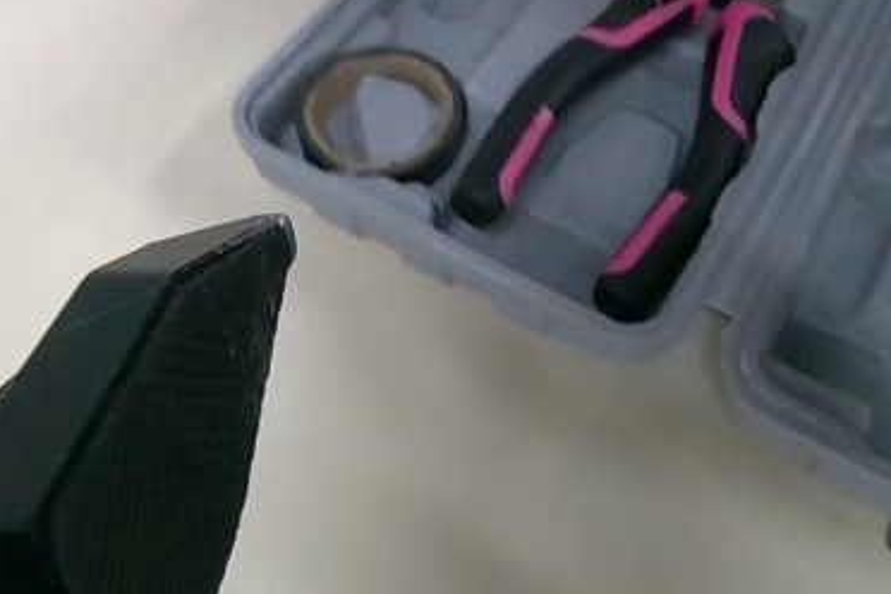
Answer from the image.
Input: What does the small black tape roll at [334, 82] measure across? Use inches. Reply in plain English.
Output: Measured across, the small black tape roll at [334, 82] comes to 1.7 inches.
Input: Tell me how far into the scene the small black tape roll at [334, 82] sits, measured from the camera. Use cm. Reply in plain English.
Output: In this image, the depth of the small black tape roll at [334, 82] is roughly 24.8 centimetres.
